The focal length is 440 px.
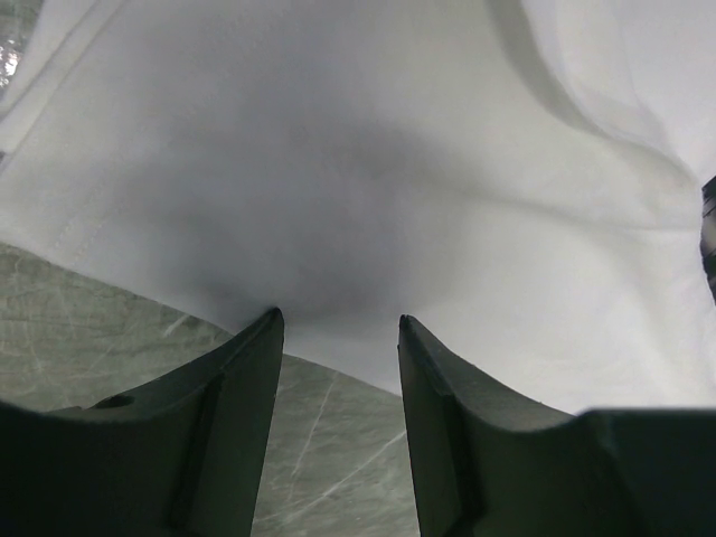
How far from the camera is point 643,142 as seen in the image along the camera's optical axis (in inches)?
5.77

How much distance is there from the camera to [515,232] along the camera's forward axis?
15.7 centimetres

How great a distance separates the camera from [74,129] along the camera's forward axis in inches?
3.97

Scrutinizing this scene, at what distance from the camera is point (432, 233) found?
0.484 ft

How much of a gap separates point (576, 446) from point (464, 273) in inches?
5.10

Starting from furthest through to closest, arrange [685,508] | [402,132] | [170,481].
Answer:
[402,132], [170,481], [685,508]

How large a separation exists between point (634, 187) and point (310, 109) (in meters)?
0.120

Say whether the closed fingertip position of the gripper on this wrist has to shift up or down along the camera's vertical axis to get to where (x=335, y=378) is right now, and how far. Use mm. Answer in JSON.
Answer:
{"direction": "down", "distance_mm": 27}

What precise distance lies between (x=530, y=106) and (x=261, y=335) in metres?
0.102

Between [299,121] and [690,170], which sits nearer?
[299,121]

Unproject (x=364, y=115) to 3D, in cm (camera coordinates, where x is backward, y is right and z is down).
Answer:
(-11.7, 0.2, -4.2)

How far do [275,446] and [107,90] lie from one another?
0.159m

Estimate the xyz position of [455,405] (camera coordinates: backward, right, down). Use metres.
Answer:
(-0.075, 0.017, 0.023)

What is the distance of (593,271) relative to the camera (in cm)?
18.2

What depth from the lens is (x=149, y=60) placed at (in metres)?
0.097

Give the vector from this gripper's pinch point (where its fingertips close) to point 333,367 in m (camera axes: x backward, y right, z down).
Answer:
(-0.027, -0.003, 0.021)

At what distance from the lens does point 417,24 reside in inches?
4.19

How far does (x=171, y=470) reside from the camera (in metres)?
0.064

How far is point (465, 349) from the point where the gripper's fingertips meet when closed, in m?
0.071

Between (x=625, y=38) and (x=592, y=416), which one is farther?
(x=625, y=38)

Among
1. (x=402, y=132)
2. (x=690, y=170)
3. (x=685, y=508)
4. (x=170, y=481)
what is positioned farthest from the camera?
(x=690, y=170)

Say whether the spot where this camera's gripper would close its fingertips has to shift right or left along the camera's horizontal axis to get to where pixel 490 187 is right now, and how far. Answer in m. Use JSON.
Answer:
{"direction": "right", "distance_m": 0.050}

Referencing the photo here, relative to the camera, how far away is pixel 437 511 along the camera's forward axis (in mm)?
78

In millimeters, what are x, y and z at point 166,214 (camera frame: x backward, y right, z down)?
(-119, -52, -16)

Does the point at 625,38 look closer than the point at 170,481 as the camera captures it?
No

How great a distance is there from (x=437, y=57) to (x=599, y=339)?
169 millimetres
